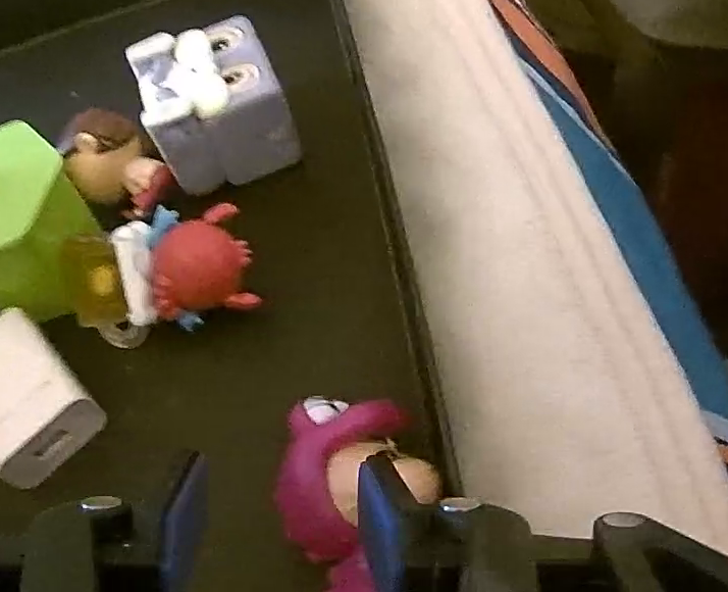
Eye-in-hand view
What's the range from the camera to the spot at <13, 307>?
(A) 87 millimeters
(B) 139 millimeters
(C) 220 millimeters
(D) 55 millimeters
(C)
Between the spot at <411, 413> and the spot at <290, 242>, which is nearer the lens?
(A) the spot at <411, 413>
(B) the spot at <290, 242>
(A)
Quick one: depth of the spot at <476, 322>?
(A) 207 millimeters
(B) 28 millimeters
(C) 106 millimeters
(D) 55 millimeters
(A)
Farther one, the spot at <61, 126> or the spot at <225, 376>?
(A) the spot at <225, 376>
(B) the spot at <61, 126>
(B)
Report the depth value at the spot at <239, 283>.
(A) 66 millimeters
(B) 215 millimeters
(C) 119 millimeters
(B)
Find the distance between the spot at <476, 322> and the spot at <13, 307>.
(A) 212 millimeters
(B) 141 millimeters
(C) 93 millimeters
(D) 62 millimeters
(B)
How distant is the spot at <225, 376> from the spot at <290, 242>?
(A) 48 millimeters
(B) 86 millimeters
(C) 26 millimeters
(A)
